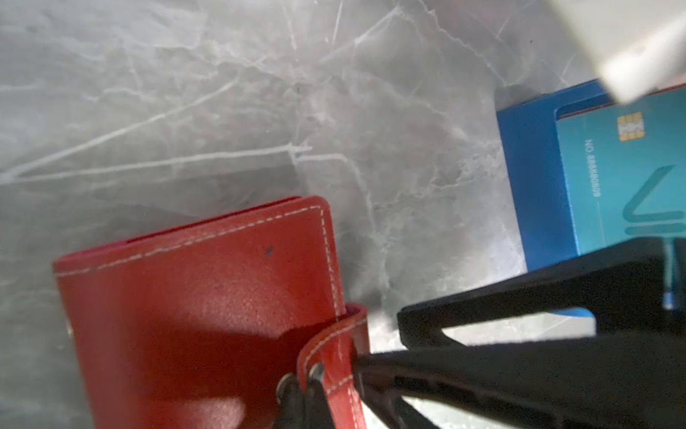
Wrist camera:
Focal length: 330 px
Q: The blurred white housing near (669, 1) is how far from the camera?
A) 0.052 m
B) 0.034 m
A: A
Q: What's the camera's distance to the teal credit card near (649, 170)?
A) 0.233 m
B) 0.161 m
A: B
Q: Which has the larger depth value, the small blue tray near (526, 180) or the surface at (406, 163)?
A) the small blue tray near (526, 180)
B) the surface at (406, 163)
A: A
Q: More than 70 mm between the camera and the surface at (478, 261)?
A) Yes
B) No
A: A
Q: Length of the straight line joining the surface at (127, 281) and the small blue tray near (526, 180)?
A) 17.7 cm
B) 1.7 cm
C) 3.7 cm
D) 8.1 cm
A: A
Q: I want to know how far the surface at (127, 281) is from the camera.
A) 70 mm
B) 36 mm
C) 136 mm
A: A
